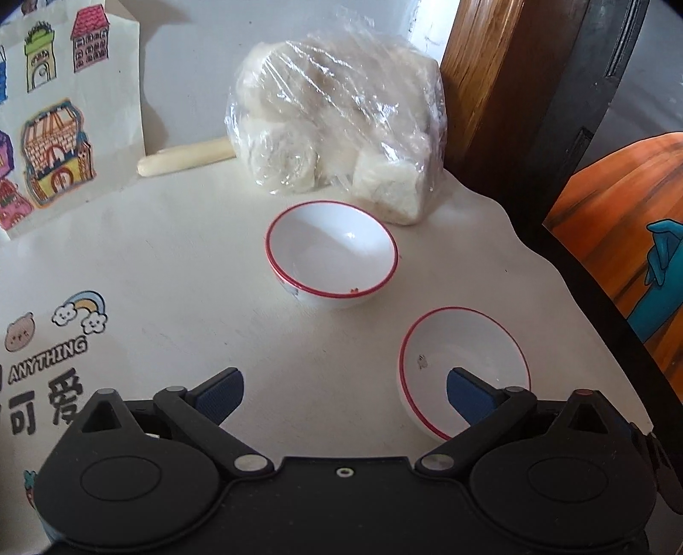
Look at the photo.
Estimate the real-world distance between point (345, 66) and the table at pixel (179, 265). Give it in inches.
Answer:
Around 8.0 in, point to point.
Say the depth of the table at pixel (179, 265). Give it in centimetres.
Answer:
It's about 22.4 cm away.
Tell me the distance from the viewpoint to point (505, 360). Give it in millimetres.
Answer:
195 mm, roughly.
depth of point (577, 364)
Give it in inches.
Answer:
9.2 in, roughly.
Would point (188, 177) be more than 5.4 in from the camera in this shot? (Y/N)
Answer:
Y
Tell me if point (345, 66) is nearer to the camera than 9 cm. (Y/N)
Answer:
N
